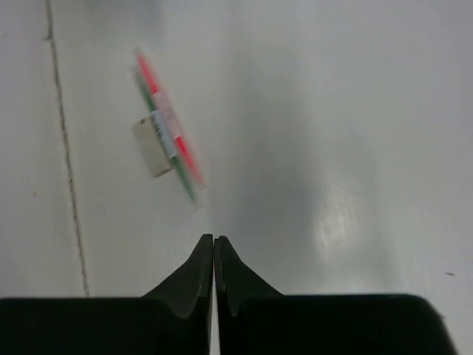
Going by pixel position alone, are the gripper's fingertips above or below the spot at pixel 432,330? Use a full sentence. In the photo, the gripper's fingertips are above the spot at pixel 432,330.
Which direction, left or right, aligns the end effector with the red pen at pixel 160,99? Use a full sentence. With the gripper as reference, the red pen at pixel 160,99 sits to the left.
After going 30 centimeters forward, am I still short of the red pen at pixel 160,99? nope
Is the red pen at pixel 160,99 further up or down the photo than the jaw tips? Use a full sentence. The red pen at pixel 160,99 is further up in the photo.
